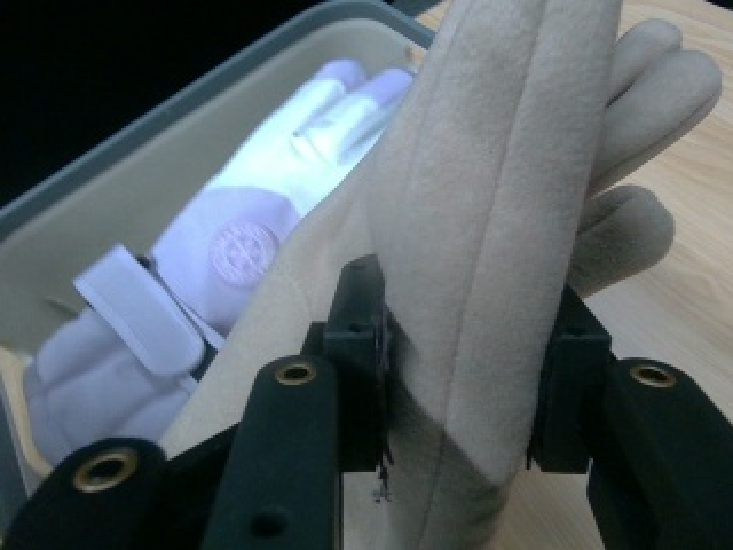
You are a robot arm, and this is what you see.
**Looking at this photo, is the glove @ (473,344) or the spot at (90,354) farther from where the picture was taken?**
The spot at (90,354), I'd say.

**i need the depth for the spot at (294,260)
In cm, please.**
Depth: 13.8 cm.

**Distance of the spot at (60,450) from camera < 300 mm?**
Yes.

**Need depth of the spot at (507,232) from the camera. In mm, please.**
Depth: 73 mm.

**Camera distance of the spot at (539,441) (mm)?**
About 82 mm.

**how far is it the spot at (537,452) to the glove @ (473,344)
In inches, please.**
roughly 0.9 in

